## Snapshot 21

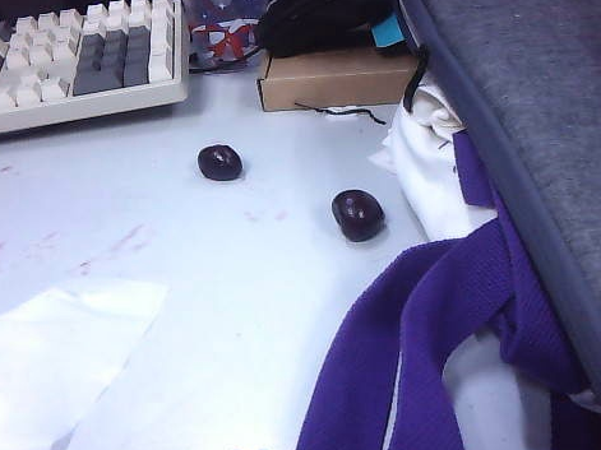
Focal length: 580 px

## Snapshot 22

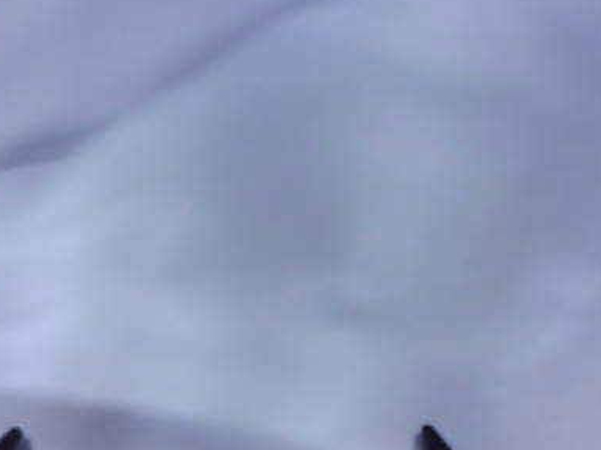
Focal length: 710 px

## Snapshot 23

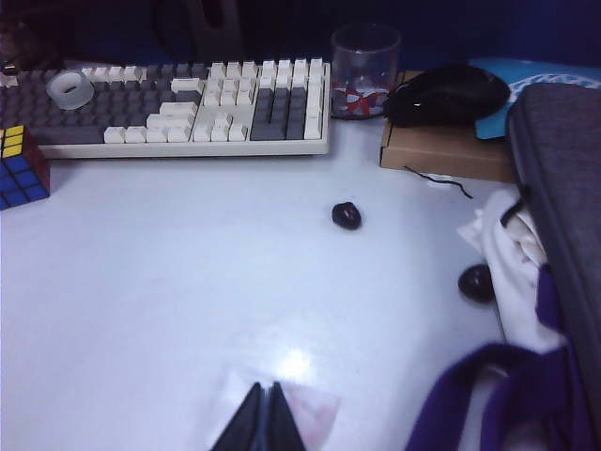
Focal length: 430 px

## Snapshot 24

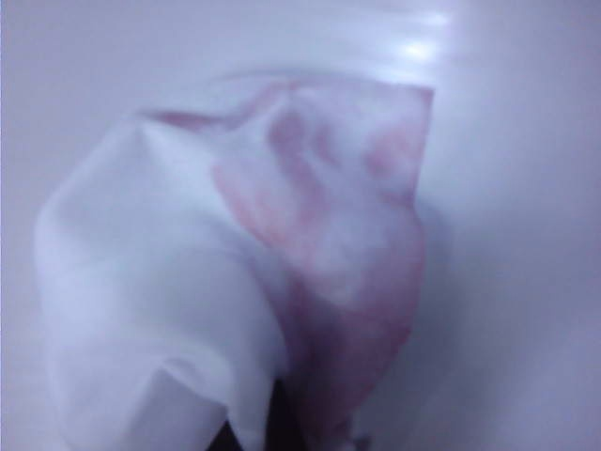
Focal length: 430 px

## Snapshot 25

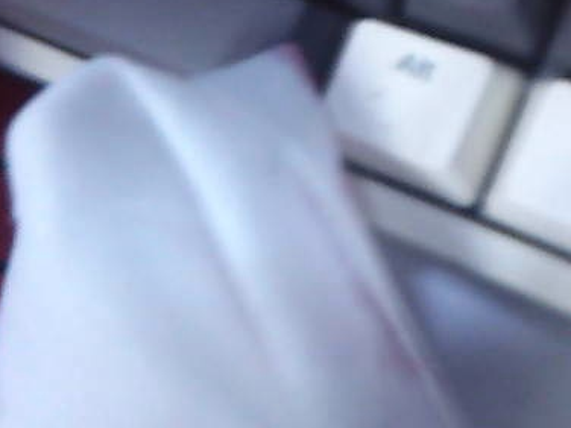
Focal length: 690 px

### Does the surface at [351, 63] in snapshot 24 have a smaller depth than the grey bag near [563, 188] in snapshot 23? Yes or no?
Yes

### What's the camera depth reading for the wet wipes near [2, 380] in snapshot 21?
27.4 centimeters

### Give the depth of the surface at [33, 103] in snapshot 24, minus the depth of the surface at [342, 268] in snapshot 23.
-25.9 centimeters

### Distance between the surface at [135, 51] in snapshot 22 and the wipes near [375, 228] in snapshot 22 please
5.6 centimeters

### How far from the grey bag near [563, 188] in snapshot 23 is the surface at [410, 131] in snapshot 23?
20.3 centimeters

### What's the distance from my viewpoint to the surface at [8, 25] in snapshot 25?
12.0 centimeters

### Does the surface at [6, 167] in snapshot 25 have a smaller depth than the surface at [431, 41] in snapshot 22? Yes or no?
No

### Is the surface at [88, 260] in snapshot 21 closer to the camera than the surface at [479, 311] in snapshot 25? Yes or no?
No

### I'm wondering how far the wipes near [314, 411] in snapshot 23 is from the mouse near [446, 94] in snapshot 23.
31.9 centimeters

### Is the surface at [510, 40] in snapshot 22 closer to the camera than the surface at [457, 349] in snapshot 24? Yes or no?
No

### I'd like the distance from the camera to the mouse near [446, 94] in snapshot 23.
42.6 centimeters

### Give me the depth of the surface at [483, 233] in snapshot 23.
35.5 centimeters

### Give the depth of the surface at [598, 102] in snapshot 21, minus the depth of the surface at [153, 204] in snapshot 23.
-19.8 centimeters

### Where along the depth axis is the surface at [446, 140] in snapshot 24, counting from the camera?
9.1 centimeters

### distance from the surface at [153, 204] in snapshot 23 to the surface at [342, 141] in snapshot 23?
22.7 centimeters

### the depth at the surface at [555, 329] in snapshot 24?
9.0 centimeters

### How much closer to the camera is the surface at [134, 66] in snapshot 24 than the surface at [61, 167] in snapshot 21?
32.5 centimeters

